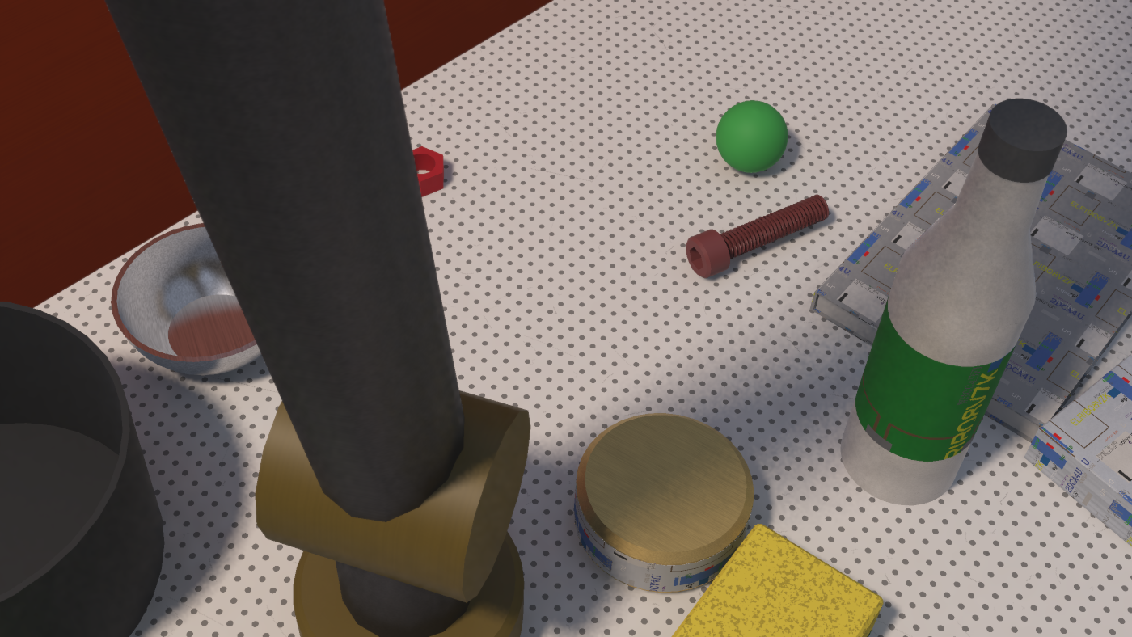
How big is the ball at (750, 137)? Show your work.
Actual size ≈ 4.2 cm
Edges: (726, 162), (777, 111)
Size in the image = √((777 - 726)² + (162 - 111)²) = 72 px
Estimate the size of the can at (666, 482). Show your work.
Actual size ≈ 8.8 cm
Edges: (639, 589), (683, 415)
Size in the image = √((683 - 639)² + (589 - 415)²) = 179 px
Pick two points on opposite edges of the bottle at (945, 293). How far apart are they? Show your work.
Actual size ≈ 5.8 cm
Edges: (897, 272), (1022, 328)
Size in the image = √((1022 - 897)² + (328 - 272)²) = 137 px
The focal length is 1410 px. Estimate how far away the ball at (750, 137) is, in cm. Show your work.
Distance from the camera = focal length · actual size / size in the image = 1410 · 4.2 / 72 = 82.2 cm
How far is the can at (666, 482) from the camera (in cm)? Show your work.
Distance from the camera = focal length · actual size / size in the image = 1410 · 8.8 / 179 = 69.3 cm
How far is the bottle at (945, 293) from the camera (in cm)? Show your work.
Distance from the camera = focal length · actual size / size in the image = 1410 · 5.8 / 137 = 59.7 cm
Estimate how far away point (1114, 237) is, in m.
0.810
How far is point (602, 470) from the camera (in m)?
0.674
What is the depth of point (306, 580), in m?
0.631
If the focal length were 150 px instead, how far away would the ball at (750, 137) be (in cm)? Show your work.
Distance from the camera = focal length · actual size / size in the image = 150 · 4.2 / 72 = 8.8 cm
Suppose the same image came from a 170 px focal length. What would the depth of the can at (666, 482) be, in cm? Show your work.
Distance from the camera = focal length · actual size / size in the image = 170 · 8.8 / 179 = 8.4 cm
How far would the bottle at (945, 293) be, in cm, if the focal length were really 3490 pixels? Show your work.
Distance from the camera = focal length · actual size / size in the image = 3490 · 5.8 / 137 = 147.8 cm
